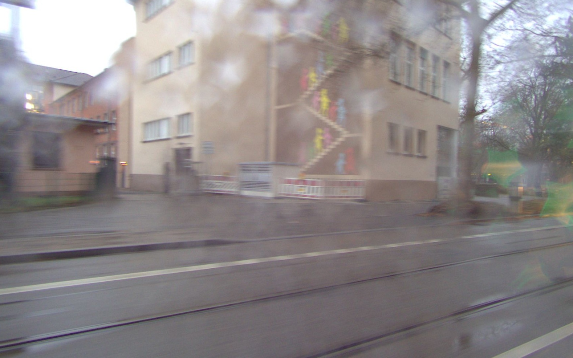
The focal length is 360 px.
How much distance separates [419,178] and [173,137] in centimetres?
1532

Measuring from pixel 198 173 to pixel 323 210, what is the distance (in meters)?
7.29

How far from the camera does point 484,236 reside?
9.08 meters

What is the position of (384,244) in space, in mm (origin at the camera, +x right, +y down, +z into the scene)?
(2077, 1347, 7747)

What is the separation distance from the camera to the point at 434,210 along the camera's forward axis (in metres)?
13.1

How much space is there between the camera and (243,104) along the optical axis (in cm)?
2229

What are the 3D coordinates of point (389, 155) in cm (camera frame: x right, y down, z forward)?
(556, -125, 1977)

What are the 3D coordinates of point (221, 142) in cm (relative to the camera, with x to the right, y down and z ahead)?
(-360, -193, 1965)

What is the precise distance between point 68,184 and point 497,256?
1602cm

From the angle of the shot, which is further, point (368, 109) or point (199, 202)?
point (199, 202)

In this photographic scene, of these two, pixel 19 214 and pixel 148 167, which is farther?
pixel 148 167

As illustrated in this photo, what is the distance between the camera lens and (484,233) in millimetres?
9726

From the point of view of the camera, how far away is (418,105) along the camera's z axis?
22.1 metres

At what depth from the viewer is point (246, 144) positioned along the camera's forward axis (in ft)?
73.9

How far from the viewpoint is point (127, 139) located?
3202cm

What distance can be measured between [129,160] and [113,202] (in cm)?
1414

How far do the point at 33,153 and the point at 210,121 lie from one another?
8.39 metres

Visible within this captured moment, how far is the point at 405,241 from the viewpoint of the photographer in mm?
8252

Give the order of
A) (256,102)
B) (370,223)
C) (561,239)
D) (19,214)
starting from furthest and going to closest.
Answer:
1. (256,102)
2. (370,223)
3. (19,214)
4. (561,239)

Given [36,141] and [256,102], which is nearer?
[36,141]

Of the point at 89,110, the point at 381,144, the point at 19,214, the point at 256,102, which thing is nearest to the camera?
the point at 19,214

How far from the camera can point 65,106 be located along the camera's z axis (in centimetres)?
6067

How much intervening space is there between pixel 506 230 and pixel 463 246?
137 inches
